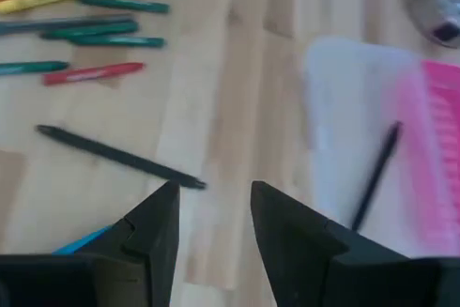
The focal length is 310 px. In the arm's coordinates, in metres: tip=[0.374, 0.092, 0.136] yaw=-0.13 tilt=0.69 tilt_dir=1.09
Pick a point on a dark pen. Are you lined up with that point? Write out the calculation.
Dark pen: at (375, 177)
Going straight down, the gripper lands at: (151, 212)
Gap right in the image ~ 0.232 m
Gap up in the image ~ 0.038 m
Image right, in the arm's axes = (cos(yaw), sin(yaw)) = (cos(-0.13), sin(-0.13)) = (0.992, -0.130)
Image up, in the arm's axes = (-sin(yaw), cos(yaw)) = (0.130, 0.992)
Move = gap right * image right + gap up * image up = 0.232 * (0.992, -0.130) + 0.038 * (0.130, 0.992) = (0.235, 0.008) m
Goal = tip + move = (0.374, 0.092) + (0.235, 0.008) = (0.609, 0.100) m
Length of the move = sqrt(0.235**2 + 0.008**2) = 0.235 m
Lined up (within 0.02 m)? 0.235 >= 0.02, so no
